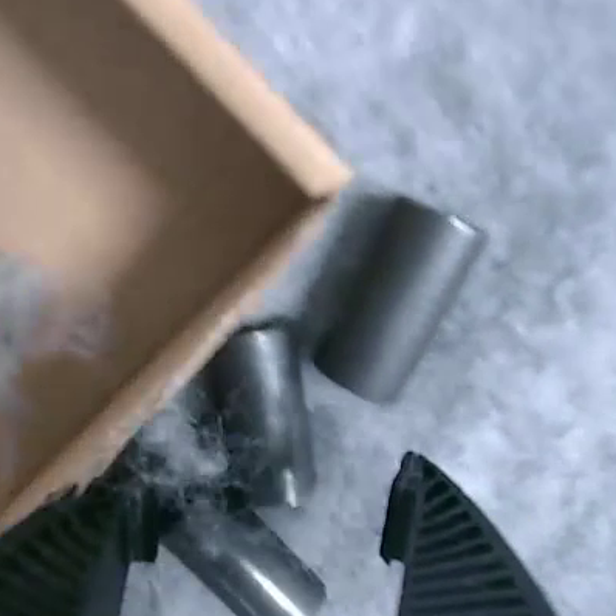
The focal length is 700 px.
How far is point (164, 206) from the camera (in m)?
0.138
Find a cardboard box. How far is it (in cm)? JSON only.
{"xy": [58, 118], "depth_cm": 13.9}
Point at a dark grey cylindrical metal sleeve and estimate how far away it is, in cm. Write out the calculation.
Position in the image: (409, 284)
Endpoints: (351, 389), (444, 214)
Span in the image = sqrt((444 - 351)^2 + (389 - 214)^2) = 198 px
Actual span ≈ 3.4 cm
Depth = focal length * actual span / span in the image = 700 * 3.4 / 198 = 12.0 cm
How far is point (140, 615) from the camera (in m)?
0.162
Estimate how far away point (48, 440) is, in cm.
15.5
